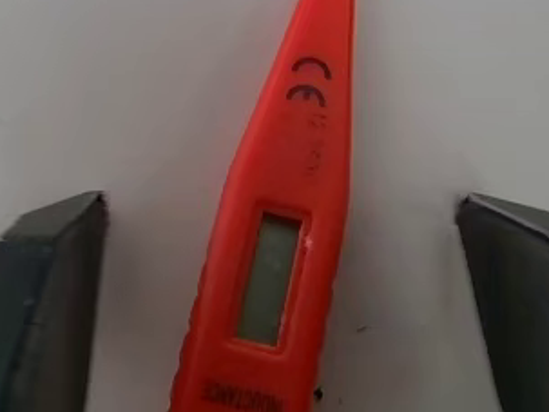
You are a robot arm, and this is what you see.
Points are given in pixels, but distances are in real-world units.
point-to-point distance the spot at pixel (363, 107)–the spot at pixel (394, 360) ... 3.7 centimetres
the spot at pixel (365, 153) depth estimate ... 10.7 centimetres
camera depth of the spot at pixel (301, 311) ... 9.1 centimetres
Distance (the spot at pixel (365, 153), the spot at pixel (301, 311)) ... 2.8 centimetres
the spot at pixel (354, 353) z distance from camera ... 10.1 centimetres
